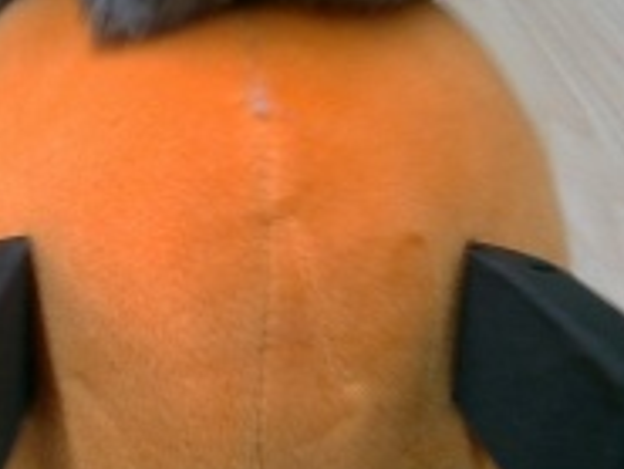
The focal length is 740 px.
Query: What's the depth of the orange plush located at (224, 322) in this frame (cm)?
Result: 7.9
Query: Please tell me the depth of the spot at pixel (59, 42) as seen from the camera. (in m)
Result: 0.091
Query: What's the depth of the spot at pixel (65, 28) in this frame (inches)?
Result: 3.6
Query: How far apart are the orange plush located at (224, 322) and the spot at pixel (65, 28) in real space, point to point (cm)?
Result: 4.5
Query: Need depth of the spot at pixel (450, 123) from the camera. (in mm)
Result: 98
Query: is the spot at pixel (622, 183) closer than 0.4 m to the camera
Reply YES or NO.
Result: YES
